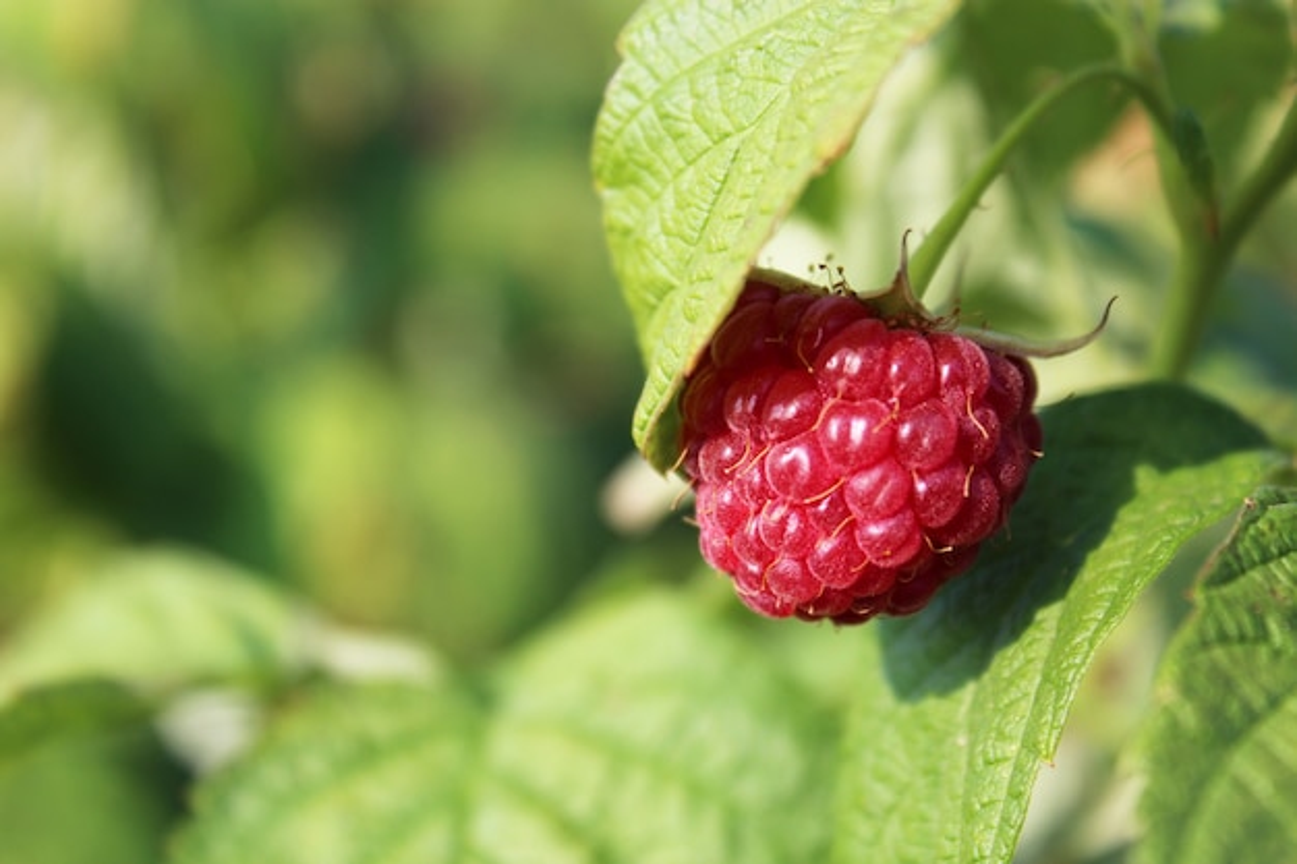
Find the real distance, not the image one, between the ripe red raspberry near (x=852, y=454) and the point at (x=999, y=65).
The distance is about 2.0 in.

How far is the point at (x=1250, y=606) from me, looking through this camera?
5.2 in from the camera.

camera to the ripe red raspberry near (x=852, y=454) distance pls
About 5.5 in from the camera.

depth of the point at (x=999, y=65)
Around 7.2 in.

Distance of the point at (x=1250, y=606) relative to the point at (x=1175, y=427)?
~0.8 in

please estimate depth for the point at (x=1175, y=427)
The camera is 5.9 in from the point at (x=1175, y=427).

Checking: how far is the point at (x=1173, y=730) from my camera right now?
Estimated at 5.1 in.

